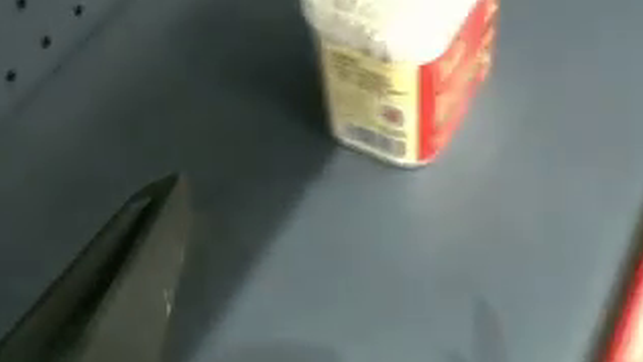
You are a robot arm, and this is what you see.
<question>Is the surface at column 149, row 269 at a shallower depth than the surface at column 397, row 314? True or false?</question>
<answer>True</answer>
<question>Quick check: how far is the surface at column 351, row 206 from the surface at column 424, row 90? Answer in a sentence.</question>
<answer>A straight line from the surface at column 351, row 206 to the surface at column 424, row 90 would be 6.8 centimetres long.</answer>
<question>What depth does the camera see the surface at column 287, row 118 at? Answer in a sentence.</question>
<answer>Measured from the camera, the surface at column 287, row 118 is 33.0 centimetres away.</answer>
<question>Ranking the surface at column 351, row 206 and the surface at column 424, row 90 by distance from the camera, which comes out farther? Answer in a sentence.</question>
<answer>Given the surface at column 351, row 206 and the surface at column 424, row 90, the farther one from the lens is the surface at column 351, row 206.</answer>
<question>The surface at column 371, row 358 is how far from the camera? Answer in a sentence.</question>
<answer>From where the picture was taken, the surface at column 371, row 358 is about 25.6 centimetres away.</answer>
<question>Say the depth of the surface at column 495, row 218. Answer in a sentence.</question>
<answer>The camera sees the surface at column 495, row 218 at a depth of 27.3 centimetres.</answer>
